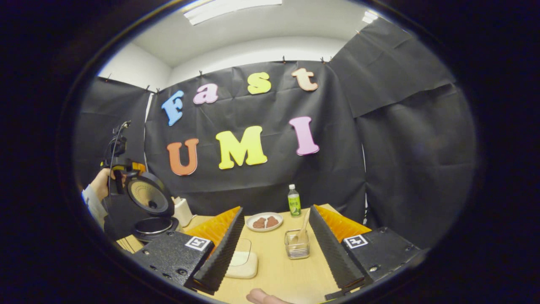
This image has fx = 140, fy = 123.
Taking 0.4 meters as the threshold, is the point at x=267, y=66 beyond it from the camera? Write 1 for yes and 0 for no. 1
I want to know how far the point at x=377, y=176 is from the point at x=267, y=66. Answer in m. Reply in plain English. approx 1.393 meters
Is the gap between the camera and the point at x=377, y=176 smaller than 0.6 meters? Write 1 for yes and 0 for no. 0
